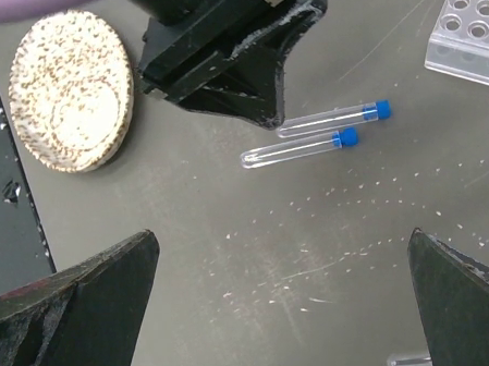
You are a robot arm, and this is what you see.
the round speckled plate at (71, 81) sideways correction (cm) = 19.0 left
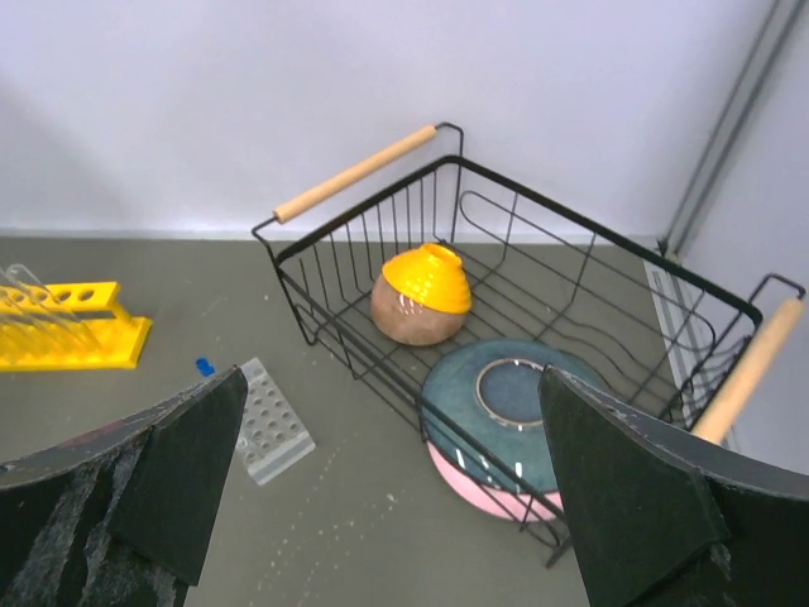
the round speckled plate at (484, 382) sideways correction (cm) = 9.3 right
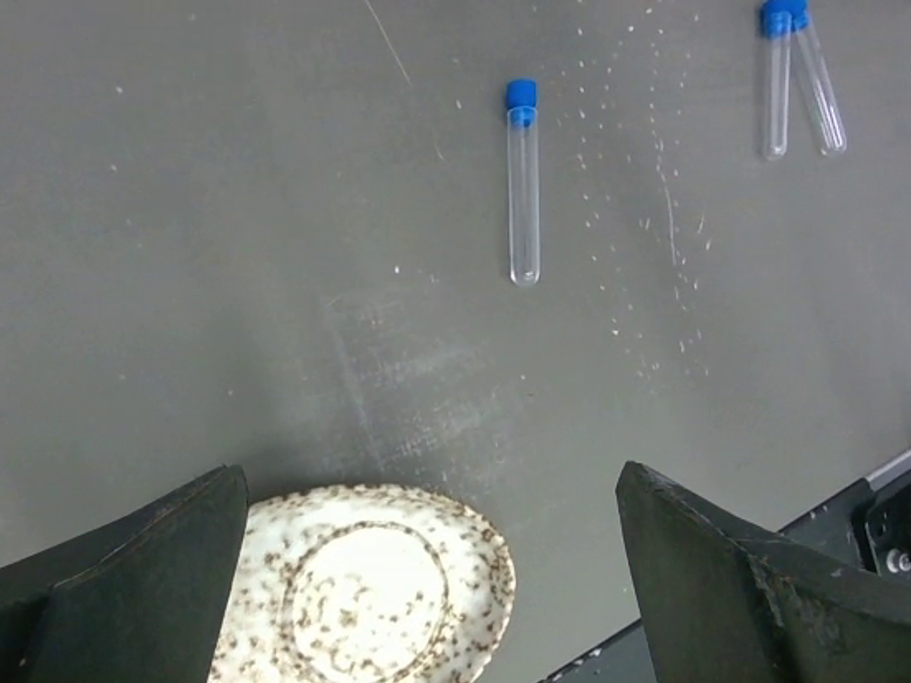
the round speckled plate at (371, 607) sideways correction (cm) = 2.2 left
